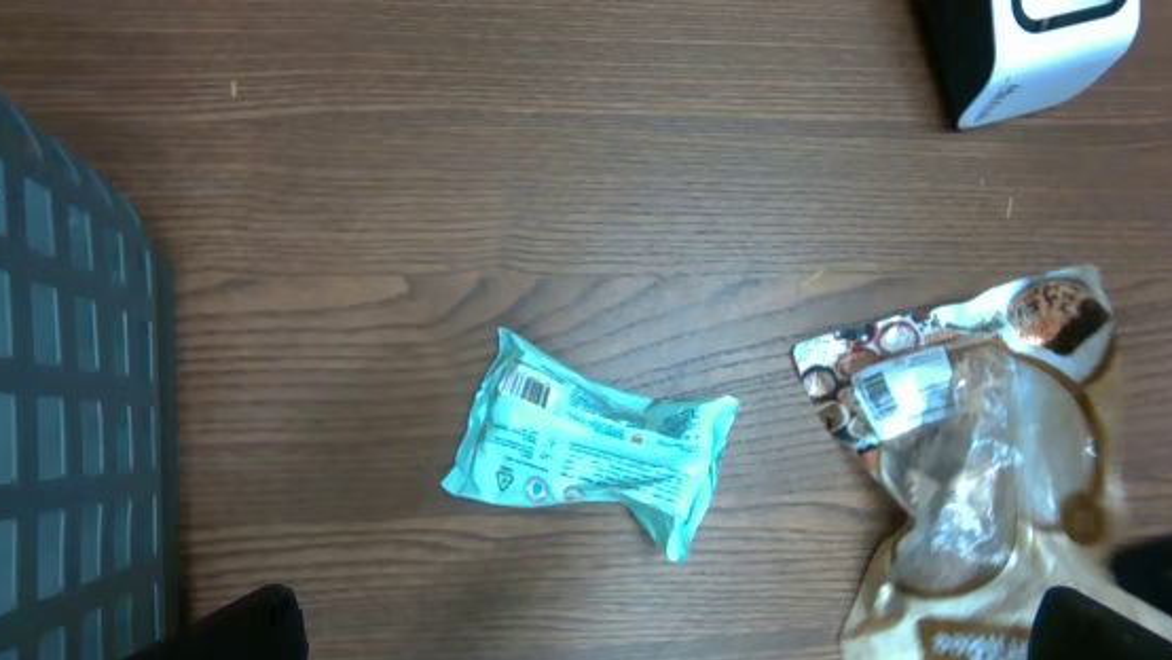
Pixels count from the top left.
Is the breadth of the label @ (904,383) smaller than 2 cm?
[A] Yes
[B] No
=> B
nearer the camera? the teal packet or the label @ (904,383)
[A] the teal packet
[B] the label
=> A
